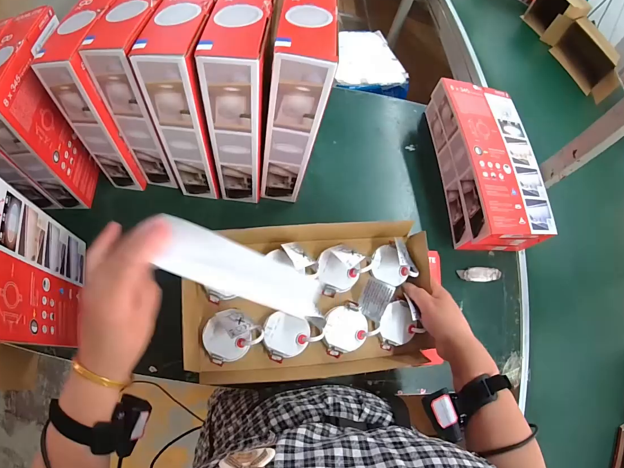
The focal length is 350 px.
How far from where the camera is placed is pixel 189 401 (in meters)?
1.11

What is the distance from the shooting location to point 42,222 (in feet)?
1.18

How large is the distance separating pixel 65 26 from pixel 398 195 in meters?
0.59

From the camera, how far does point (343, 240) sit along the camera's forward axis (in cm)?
49.1

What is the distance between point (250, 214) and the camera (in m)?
0.58

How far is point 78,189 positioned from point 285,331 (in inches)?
16.10

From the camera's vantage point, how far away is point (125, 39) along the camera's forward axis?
27.2cm

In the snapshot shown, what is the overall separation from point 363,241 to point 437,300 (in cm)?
13.9

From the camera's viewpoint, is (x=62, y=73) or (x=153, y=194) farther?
(x=153, y=194)

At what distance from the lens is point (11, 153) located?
322mm

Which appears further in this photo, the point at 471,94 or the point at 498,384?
the point at 471,94

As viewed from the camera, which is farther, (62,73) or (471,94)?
(471,94)

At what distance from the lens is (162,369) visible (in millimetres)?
466

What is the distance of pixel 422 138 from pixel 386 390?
0.50 meters

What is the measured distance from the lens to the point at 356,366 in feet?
1.47

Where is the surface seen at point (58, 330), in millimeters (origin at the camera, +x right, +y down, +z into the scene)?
(-347, 130, 368)

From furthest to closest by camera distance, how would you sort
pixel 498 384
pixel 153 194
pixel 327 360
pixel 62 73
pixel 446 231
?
1. pixel 446 231
2. pixel 153 194
3. pixel 327 360
4. pixel 498 384
5. pixel 62 73

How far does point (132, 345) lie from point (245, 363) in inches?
7.56

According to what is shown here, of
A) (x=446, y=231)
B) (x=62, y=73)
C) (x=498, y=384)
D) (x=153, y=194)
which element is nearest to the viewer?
(x=62, y=73)

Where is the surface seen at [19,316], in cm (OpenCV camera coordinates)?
(-33.2, 9.0, 28.1)

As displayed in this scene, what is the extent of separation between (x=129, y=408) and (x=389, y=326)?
33.8 cm

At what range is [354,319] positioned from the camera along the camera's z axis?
44.5 cm

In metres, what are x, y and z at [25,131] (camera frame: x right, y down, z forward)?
(-0.351, -0.140, 0.308)
